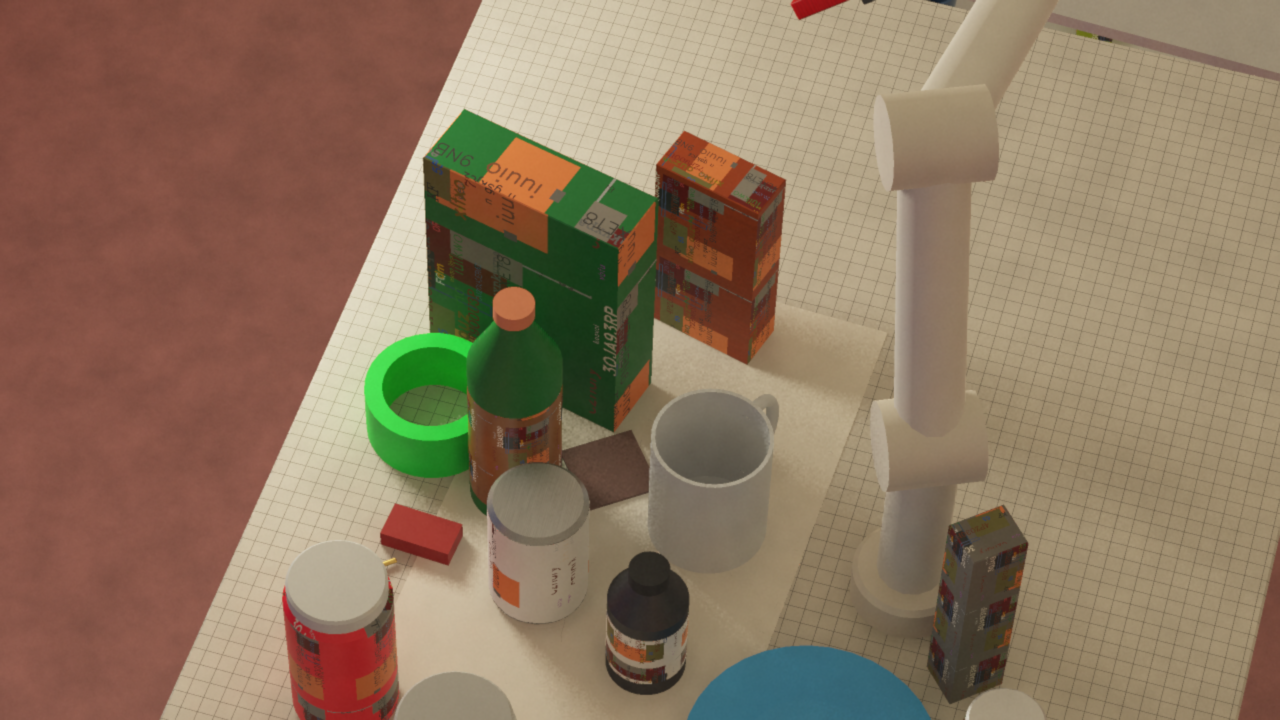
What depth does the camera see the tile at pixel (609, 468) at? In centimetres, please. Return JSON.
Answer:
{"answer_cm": 271}
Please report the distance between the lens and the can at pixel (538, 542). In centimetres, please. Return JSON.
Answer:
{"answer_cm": 253}
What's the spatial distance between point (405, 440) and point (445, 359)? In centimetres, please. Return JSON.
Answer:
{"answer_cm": 9}
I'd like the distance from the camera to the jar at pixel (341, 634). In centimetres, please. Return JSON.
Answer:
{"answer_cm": 245}
